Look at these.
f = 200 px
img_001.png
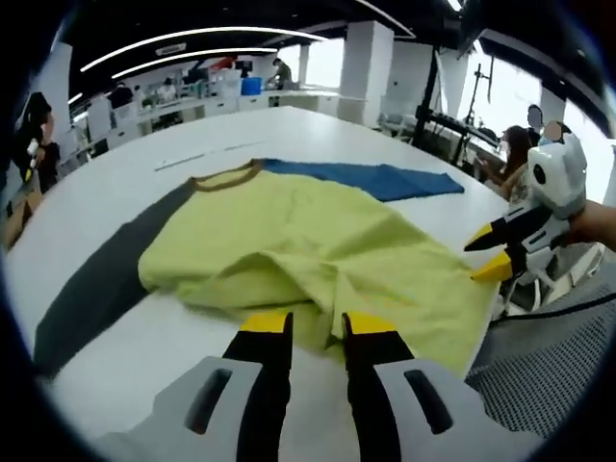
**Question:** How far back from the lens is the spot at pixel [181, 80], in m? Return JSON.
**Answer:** {"result_m": 3.53}

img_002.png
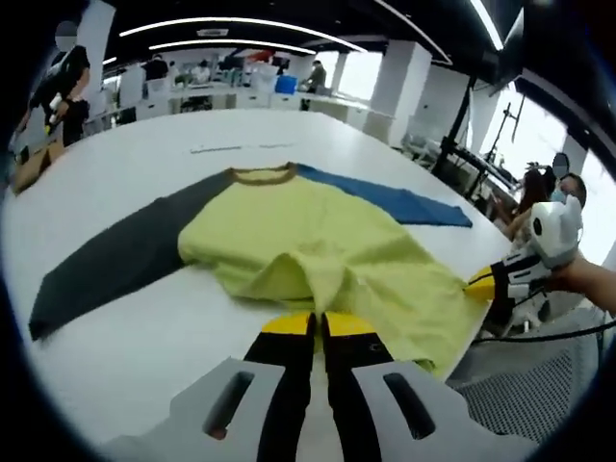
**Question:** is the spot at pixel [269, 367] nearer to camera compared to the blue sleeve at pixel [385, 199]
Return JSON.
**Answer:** {"result": true}

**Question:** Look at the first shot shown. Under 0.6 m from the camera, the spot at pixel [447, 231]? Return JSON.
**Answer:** {"result": true}

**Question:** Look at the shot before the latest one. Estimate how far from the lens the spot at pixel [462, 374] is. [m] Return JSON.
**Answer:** {"result_m": 0.11}

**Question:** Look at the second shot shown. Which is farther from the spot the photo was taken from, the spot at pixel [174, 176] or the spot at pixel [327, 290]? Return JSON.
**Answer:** {"result": "spot at pixel [174, 176]"}

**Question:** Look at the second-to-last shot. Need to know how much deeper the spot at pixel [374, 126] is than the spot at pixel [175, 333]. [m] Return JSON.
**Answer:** {"result_m": 3.41}

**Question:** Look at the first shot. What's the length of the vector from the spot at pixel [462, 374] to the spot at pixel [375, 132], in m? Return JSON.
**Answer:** {"result_m": 0.74}

